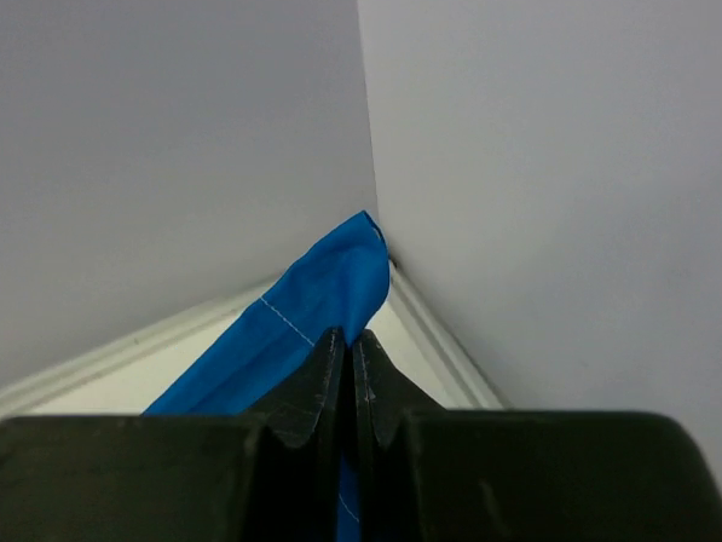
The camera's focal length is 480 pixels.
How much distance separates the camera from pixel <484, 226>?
45 cm
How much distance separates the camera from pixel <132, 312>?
62 cm
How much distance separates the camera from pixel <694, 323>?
28 cm
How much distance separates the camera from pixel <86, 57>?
39 cm
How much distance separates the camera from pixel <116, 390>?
62 cm
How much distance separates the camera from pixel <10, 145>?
41 cm
